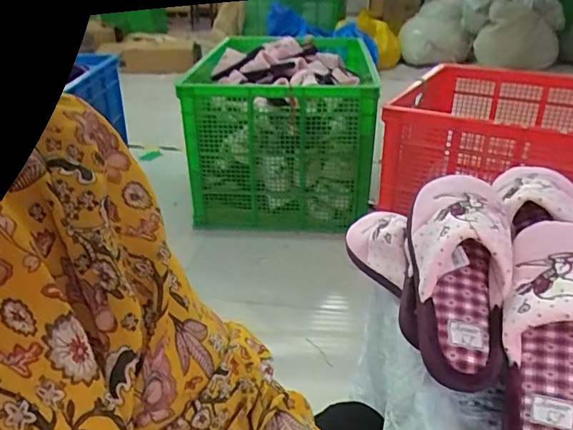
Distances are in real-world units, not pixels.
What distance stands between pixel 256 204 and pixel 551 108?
1146mm

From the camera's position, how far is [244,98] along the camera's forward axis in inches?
60.38

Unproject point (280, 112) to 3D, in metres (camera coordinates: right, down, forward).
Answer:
(-0.018, -0.311, 1.528)

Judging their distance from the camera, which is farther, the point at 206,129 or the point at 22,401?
the point at 206,129

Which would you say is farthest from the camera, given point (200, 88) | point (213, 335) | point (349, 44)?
point (349, 44)

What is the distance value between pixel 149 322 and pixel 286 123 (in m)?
1.332

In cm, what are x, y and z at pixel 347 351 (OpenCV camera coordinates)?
(15.2, 34.1, 125.5)

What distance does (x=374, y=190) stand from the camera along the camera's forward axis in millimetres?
1673

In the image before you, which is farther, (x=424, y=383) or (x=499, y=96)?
(x=499, y=96)

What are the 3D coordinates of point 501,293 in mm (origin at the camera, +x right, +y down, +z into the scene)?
(206, 76, 483)

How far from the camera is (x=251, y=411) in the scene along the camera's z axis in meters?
0.307

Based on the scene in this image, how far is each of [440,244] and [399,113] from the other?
0.877 m

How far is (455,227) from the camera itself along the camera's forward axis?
19.05 inches

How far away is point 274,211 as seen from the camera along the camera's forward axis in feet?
5.621

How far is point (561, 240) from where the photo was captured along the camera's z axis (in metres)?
0.512

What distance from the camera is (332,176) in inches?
64.33

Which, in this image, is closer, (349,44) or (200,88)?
(200,88)

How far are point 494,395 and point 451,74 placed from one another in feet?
3.622

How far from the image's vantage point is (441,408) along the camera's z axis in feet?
1.559

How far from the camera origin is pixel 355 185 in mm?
1653

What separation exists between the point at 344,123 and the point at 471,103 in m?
0.545

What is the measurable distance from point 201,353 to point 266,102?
131.1 cm

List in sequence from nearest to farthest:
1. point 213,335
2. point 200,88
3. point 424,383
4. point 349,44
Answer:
point 213,335, point 424,383, point 200,88, point 349,44
